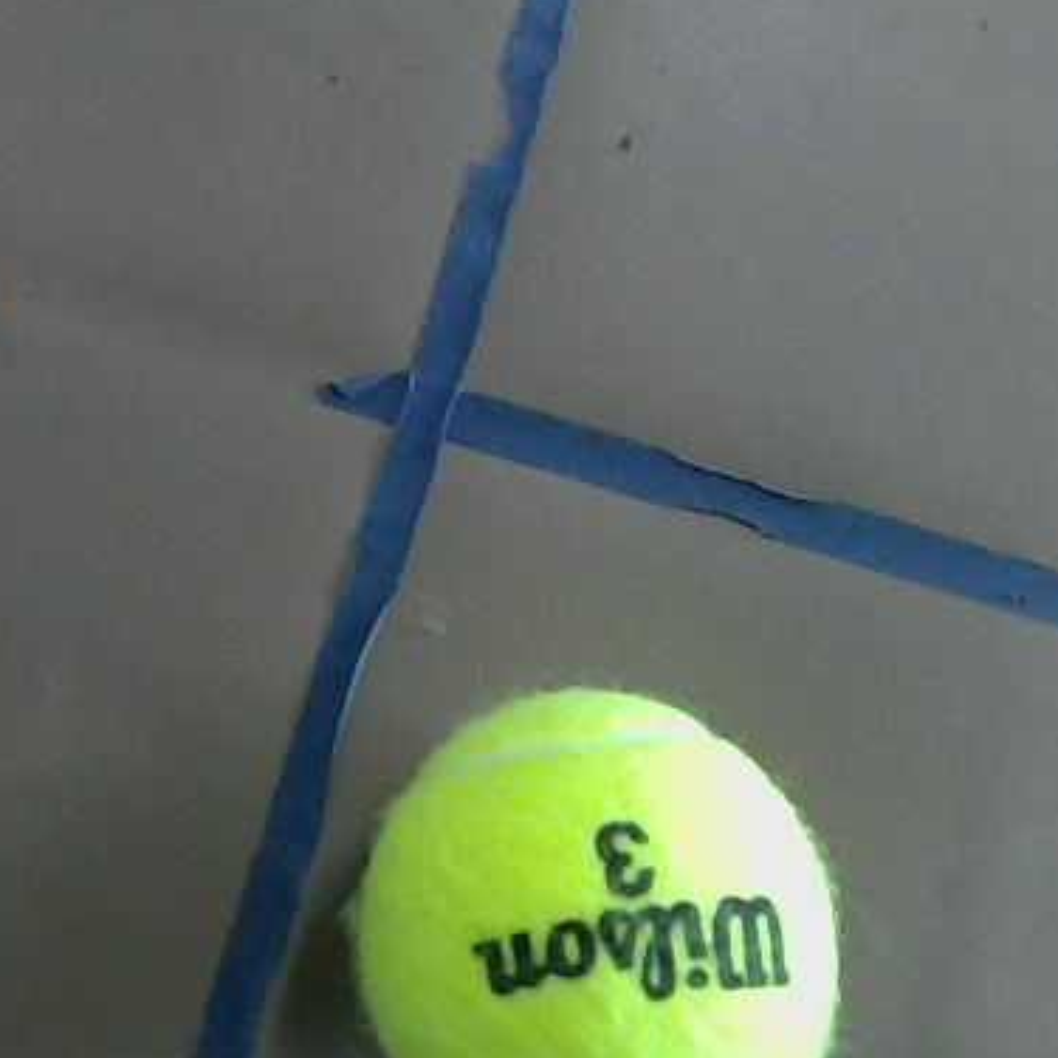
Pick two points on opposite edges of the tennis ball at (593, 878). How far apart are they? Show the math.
Real size ≈ 6.5 cm
Edge pixels: (365, 878), (828, 878)
Apparent size = 828 − 365 = 463 px
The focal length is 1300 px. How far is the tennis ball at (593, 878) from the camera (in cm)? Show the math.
Distance = focal length × real size / apparent size = 1300 × 6.5 / 463 = 18.3 cm
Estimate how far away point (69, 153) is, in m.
0.23
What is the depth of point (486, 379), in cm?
23.6
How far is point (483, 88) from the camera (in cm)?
24.2
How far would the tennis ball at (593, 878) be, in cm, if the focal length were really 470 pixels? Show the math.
Distance = focal length × real size / apparent size = 470 × 6.5 / 463 = 6.6 cm
